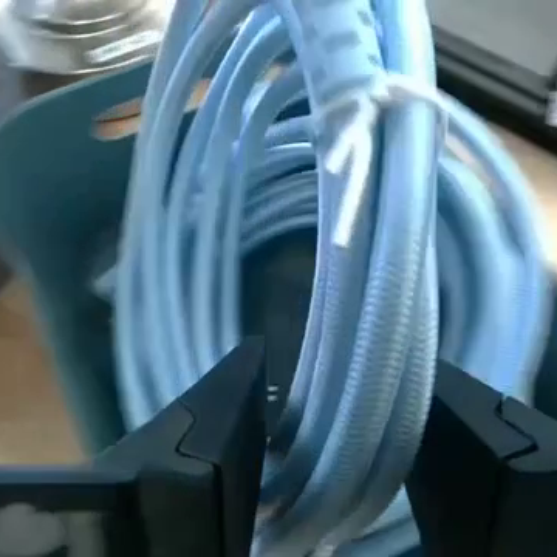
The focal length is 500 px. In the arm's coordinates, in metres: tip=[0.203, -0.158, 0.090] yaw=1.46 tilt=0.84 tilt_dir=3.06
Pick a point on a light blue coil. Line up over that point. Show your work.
Light blue coil: at (353, 310)
Going straight down, the gripper lands at: (336, 361)
Error right in the picture ≈ -0.001 m
Error up in the picture ≈ -0.004 m
Picture right, in the arm's axes = (cos(yaw), sin(yaw)) = (cos(1.46), sin(1.46)) = (0.111, 0.994)
Picture up, in the arm's axes = (-sin(yaw), cos(yaw)) = (-0.994, 0.111)
Move = error right * picture right + error up * picture up = -0.001 * (0.111, 0.994) + (-0.004) * (-0.994, 0.111) = (0.004, -0.001) m
Goal = tip + move = (0.203, -0.158) + (0.004, -0.001) = (0.207, -0.159) m
Length of the move = sqrt(0.004^2 + (-0.001)^2) = 0.004 m
Lined up already (within 0.02 m)? 0.004 < 0.02, so yes
